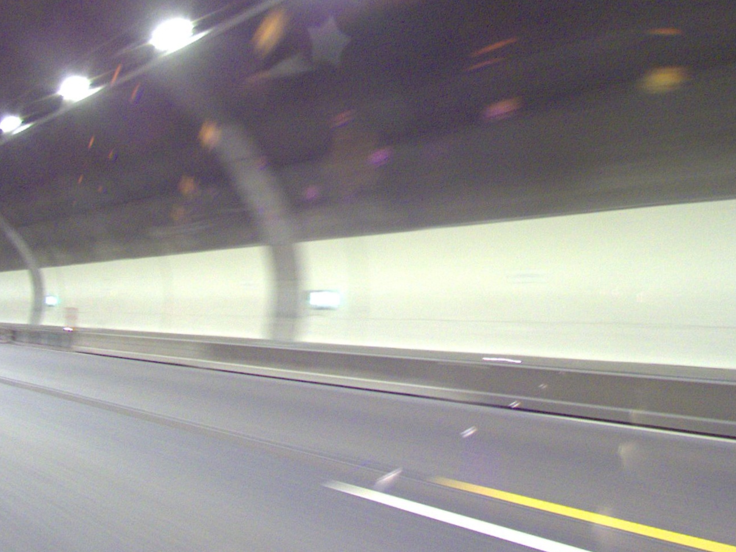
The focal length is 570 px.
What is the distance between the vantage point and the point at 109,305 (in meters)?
25.3

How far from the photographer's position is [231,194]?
18.0 m

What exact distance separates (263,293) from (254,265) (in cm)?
97

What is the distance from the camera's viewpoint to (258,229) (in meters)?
18.2

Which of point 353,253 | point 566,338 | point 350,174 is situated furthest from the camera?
point 353,253

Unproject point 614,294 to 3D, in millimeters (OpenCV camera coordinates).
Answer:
(4987, 366, 11786)

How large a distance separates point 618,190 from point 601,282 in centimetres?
184

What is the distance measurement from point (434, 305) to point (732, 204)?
21.5 feet

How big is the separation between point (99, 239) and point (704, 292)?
2267 centimetres

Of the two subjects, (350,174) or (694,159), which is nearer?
(694,159)

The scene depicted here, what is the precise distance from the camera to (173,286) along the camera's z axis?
72.5ft

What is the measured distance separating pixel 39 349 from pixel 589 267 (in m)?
14.7

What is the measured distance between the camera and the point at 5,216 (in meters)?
28.2

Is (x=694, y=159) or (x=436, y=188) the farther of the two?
(x=436, y=188)

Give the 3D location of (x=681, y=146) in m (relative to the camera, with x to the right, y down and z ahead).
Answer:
(5.59, -2.25, 10.48)

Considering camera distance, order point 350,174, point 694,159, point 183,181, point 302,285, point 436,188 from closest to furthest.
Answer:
point 694,159
point 436,188
point 350,174
point 302,285
point 183,181

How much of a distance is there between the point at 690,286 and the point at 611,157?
277 centimetres

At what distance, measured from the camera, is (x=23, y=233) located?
28625mm

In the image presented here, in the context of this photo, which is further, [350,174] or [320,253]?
[320,253]

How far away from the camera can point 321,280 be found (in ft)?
55.9

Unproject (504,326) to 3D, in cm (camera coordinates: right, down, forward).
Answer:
(310, 113, 1318)

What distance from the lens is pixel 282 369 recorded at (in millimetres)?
9986

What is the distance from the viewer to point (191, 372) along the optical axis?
10.7m
